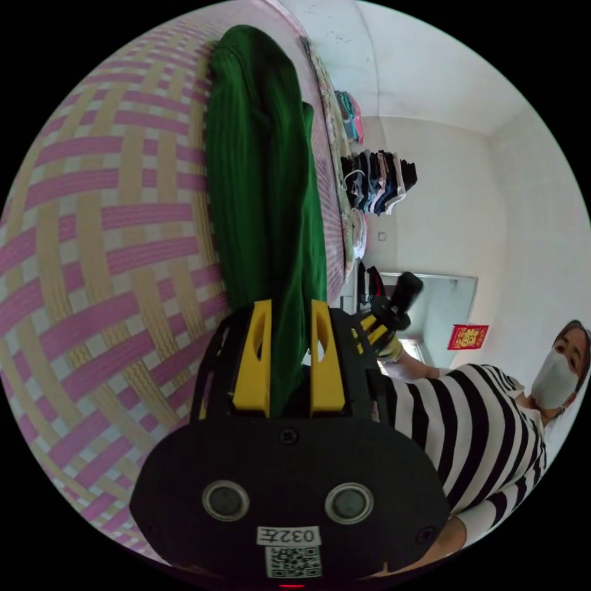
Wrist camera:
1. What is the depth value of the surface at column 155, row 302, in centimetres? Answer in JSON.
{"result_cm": 8}
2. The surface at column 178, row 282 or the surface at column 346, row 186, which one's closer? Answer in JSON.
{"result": "surface at column 178, row 282"}
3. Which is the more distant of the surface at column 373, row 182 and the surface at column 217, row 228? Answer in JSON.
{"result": "surface at column 373, row 182"}
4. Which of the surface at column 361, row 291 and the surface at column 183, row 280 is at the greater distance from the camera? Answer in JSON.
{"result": "surface at column 361, row 291"}
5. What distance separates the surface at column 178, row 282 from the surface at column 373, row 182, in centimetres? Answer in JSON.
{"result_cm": 88}
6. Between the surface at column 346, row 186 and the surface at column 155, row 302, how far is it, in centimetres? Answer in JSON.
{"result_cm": 86}
